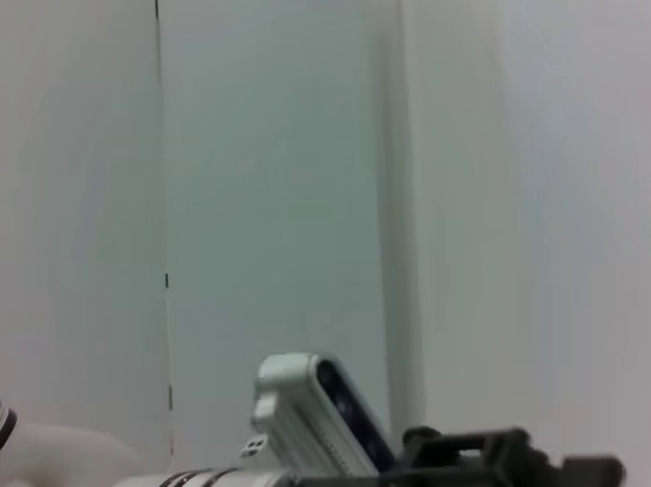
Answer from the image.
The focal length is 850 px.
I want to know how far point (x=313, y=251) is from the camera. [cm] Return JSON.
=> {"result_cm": 144.7}
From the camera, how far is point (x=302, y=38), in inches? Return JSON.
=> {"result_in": 58.2}
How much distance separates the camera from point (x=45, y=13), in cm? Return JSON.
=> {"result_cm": 146.9}
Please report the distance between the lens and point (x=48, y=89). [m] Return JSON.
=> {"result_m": 1.458}
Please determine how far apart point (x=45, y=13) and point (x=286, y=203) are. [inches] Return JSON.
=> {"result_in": 20.9}
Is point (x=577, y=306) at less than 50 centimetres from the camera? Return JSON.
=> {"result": false}
